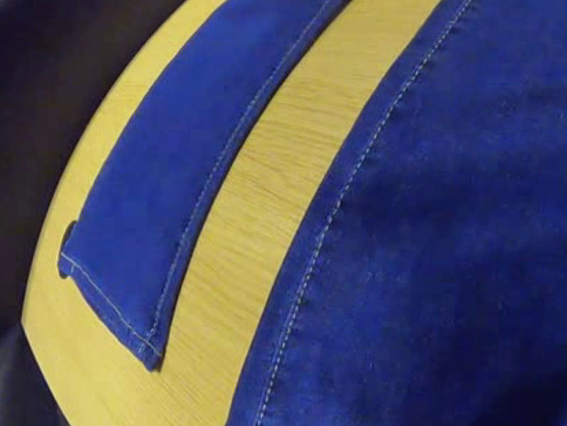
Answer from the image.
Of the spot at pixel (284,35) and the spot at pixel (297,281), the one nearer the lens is the spot at pixel (297,281).
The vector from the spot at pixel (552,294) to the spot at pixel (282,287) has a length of 0.104 m.
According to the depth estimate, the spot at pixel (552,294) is 0.107 m from the camera.
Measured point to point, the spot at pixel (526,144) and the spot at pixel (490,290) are 0.058 m apart.
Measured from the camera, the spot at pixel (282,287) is 0.176 m away.
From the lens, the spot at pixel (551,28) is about 0.142 m away.
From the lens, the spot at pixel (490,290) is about 0.120 m away.
